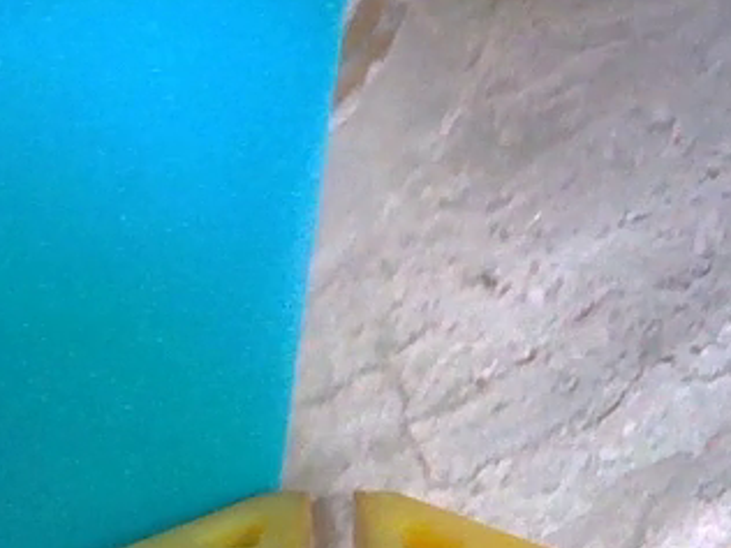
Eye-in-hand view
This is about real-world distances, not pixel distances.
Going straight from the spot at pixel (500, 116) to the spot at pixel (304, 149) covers 26 millimetres.
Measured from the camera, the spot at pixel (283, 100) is 81 millimetres away.
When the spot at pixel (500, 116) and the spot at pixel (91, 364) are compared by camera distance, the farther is the spot at pixel (500, 116).
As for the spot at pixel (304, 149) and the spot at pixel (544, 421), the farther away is the spot at pixel (544, 421).
